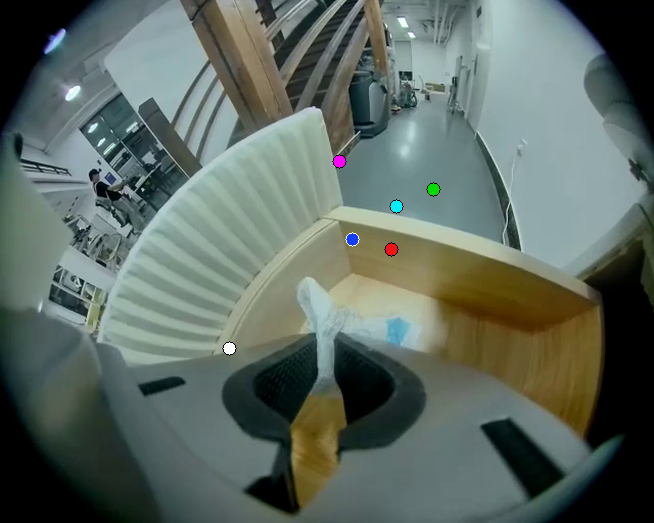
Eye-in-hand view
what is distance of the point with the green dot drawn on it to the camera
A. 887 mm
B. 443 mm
A.
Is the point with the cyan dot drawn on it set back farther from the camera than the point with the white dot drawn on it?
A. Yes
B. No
A.
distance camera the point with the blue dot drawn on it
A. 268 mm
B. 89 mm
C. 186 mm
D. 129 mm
D.
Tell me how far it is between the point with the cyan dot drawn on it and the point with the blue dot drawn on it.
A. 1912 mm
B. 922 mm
B.
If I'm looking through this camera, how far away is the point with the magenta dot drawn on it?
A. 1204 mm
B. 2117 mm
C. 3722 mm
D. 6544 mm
A.
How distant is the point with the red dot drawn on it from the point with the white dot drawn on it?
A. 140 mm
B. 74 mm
A.
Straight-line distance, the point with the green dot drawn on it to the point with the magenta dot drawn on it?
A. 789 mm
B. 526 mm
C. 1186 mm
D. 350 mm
A.
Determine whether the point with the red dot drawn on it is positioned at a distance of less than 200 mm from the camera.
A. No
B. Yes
B.
